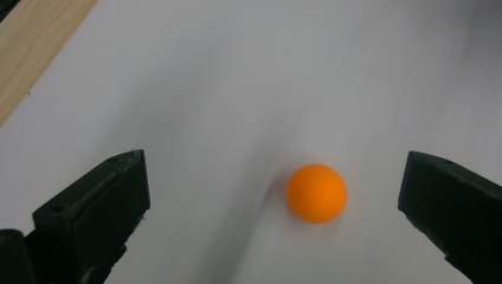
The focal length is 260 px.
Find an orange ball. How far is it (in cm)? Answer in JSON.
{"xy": [316, 186], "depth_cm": 16.4}
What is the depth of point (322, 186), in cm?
16.4
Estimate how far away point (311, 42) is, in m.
0.242
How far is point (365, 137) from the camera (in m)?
0.214
